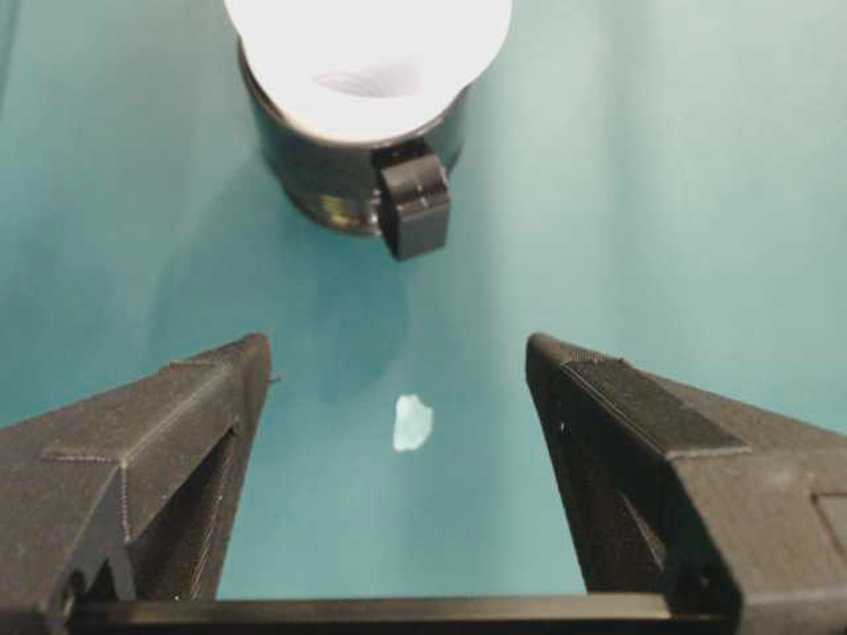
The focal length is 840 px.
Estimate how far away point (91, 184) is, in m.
0.304
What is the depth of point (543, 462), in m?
0.269
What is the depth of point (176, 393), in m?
0.121
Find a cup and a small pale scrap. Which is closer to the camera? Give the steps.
Cup: pixel (399, 119), depth ≈ 22.4 cm
Small pale scrap: pixel (413, 416), depth ≈ 27.4 cm
Comparison: 22.4 < 27.4
Closer: cup
